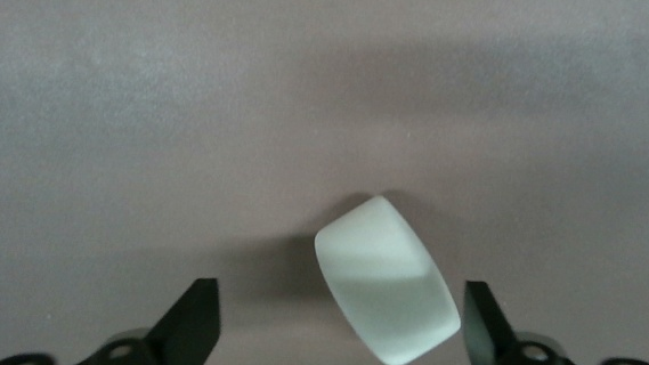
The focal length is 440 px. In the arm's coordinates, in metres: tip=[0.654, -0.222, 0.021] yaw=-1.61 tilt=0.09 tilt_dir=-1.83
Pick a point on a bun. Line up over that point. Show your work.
Bun: at (384, 283)
Spot straight below the gripper: (340, 308)
Gap right in the picture: about 0.014 m
Gap up in the picture: about 0.016 m
Picture right, in the arm's axes = (cos(yaw), sin(yaw)) = (cos(-1.61), sin(-1.61)) = (-0.039, -0.999)
Picture up, in the arm's axes = (-sin(yaw), cos(yaw)) = (0.999, -0.039)
Move = gap right * picture right + gap up * picture up = 0.014 * (-0.039, -0.999) + 0.016 * (0.999, -0.039) = (0.015, -0.015) m
New position = tip + move = (0.654, -0.222) + (0.015, -0.015) = (0.669, -0.237) m
Distance to move = sqrt(0.015^2 + (-0.015)^2) = 0.021 m
Lined up already (within 0.02 m)? 0.021 >= 0.02, so no
